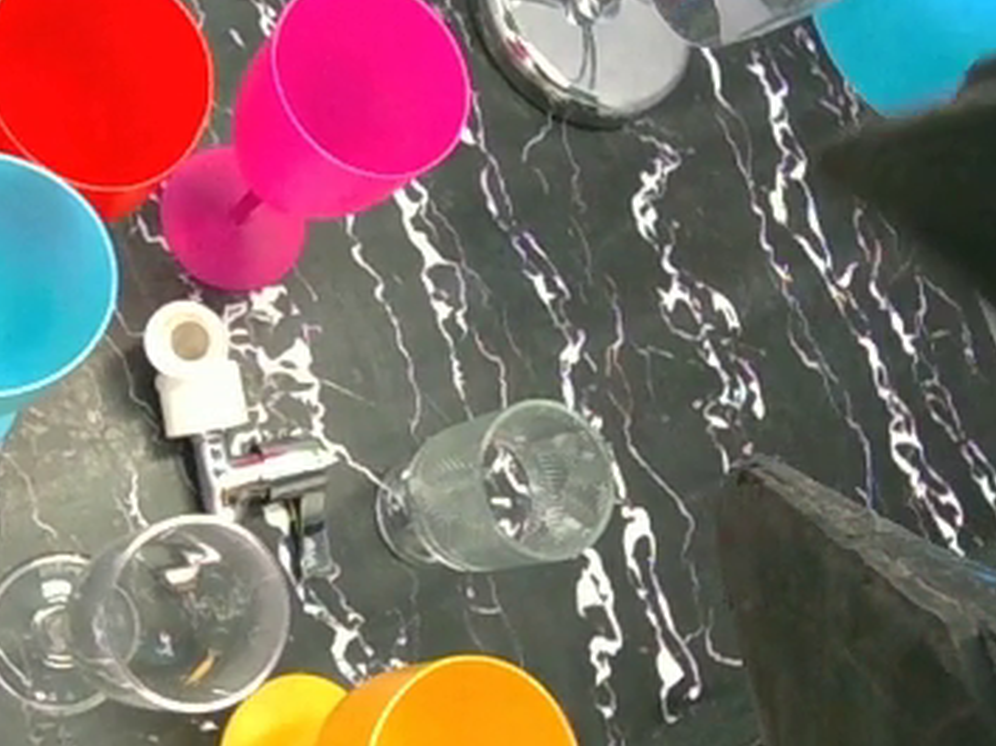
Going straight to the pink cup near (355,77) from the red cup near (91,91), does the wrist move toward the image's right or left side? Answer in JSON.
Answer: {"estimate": "right"}
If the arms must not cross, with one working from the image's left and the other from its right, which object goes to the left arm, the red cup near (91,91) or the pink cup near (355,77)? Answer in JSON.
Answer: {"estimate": "the red cup"}
